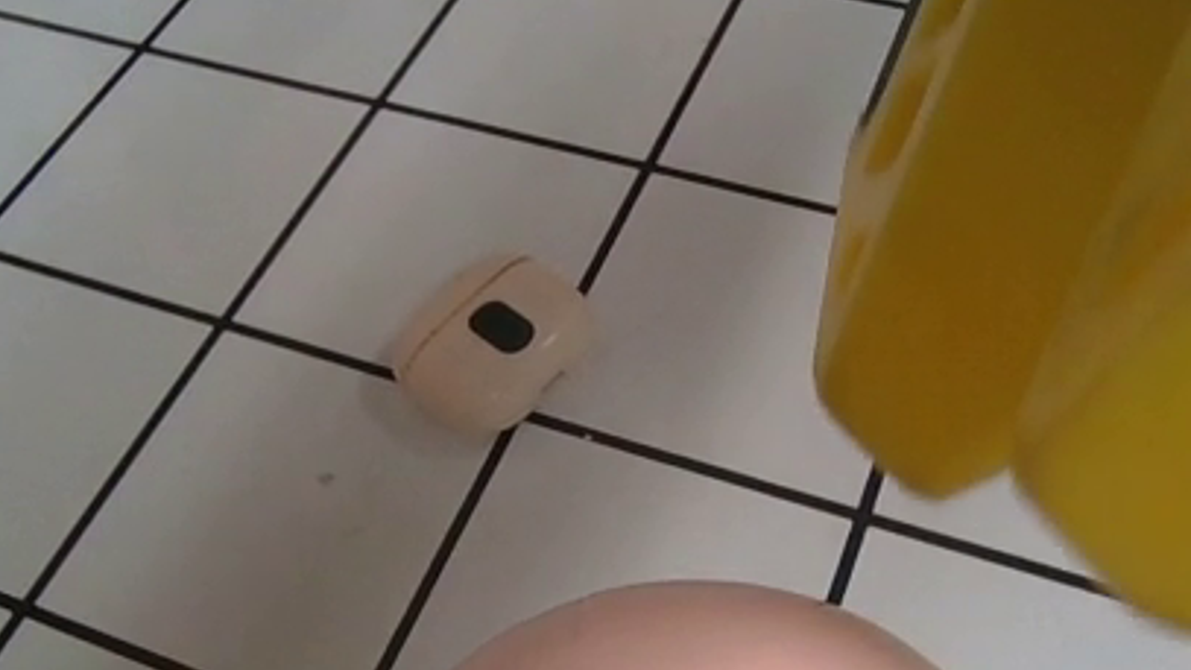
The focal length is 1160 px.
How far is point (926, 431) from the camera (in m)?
0.09
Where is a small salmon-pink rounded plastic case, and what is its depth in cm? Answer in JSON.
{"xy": [504, 329], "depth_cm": 31.3}
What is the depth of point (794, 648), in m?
0.07
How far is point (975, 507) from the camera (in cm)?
30.2
